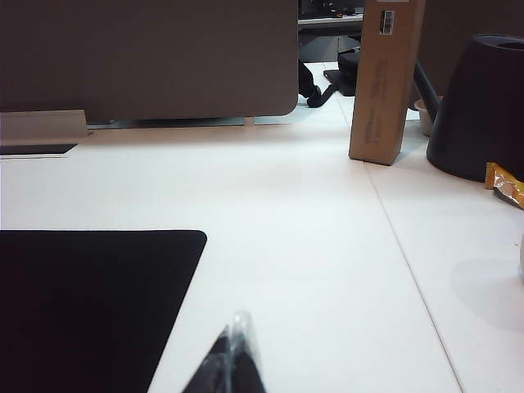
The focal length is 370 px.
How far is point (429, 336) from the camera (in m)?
0.284
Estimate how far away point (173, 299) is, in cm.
32.9
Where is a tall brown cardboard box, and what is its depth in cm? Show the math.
Pixel: (391, 26)
Edge pixels: (357, 76), (411, 83)
Span in the image = sqrt((411 - 357)^2 + (83 - 76)^2) = 54 px
True span: about 7.3 cm
Depth = focal length * true span / span in the image = 370 * 7.3 / 54 = 50.0 cm
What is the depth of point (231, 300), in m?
0.327
